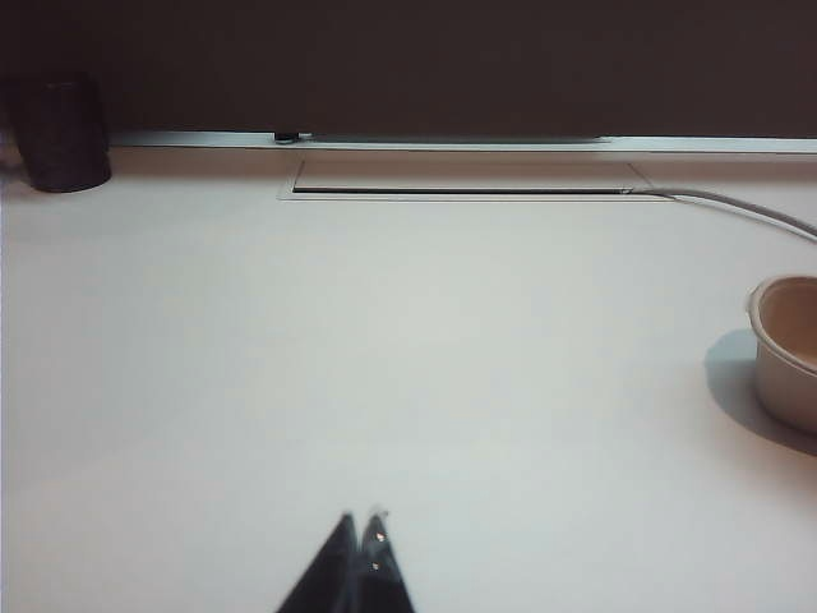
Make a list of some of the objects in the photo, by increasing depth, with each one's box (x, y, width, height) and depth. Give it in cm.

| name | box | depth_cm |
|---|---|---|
| beige bowl | [748, 276, 69, 157] | 35.2 |
| black cup | [3, 73, 108, 120] | 53.3 |

